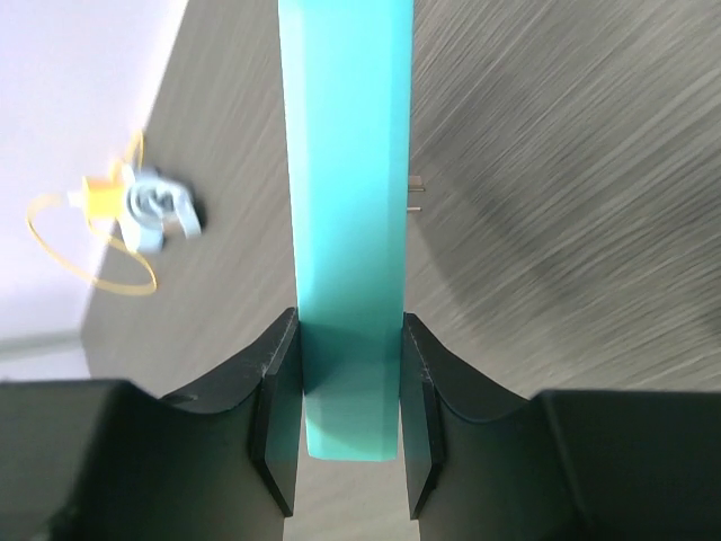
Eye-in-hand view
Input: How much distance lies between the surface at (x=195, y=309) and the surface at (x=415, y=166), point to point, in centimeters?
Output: 33.0
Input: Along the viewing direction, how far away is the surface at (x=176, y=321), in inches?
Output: 20.6
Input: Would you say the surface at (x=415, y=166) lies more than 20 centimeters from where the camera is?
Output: Yes
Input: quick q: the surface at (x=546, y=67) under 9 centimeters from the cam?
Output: No
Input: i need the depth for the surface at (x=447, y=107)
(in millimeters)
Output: 233
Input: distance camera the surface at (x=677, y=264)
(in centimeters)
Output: 16.6
